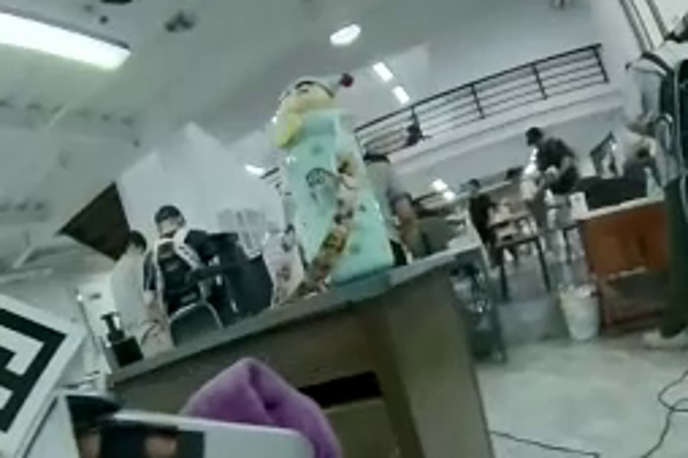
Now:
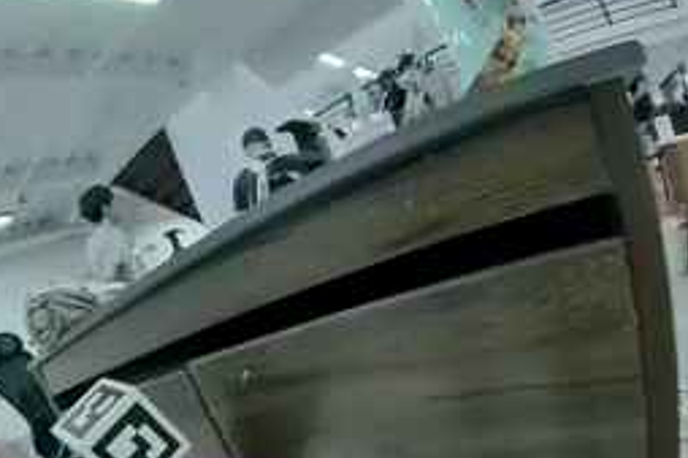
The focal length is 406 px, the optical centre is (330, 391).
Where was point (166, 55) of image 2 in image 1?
[121, 115]
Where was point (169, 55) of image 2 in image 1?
[124, 115]
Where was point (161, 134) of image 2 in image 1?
[111, 188]
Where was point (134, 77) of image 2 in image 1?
[89, 133]
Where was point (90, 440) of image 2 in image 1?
moved
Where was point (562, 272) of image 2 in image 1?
[346, 419]
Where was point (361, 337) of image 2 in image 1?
hidden
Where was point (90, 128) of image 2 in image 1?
[43, 178]
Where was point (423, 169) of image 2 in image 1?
[256, 347]
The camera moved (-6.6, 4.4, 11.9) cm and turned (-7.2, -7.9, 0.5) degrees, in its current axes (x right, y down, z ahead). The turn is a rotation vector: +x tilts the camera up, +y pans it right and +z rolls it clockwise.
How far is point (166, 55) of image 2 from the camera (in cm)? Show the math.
Same point in image 1: (121, 115)
Lens distortion: too large to triangulate
Depth by eye ≈ 264.7 cm
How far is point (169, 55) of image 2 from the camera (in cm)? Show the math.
Same point in image 1: (124, 115)
Lens distortion: too large to triangulate
Depth by eye ≈ 267.5 cm
